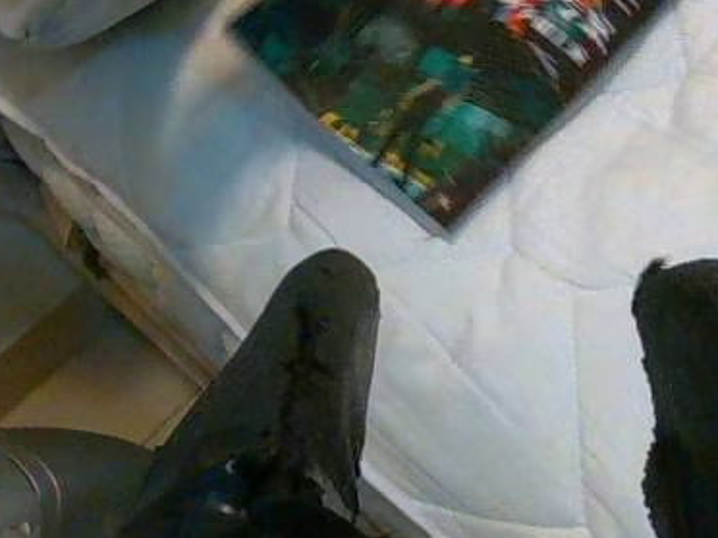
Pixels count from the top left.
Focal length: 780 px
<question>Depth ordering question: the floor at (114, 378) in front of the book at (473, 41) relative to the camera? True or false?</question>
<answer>false</answer>
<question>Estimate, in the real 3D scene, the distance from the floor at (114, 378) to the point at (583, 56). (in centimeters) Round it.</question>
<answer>86 cm</answer>
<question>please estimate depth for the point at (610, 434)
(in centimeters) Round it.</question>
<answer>30 cm</answer>
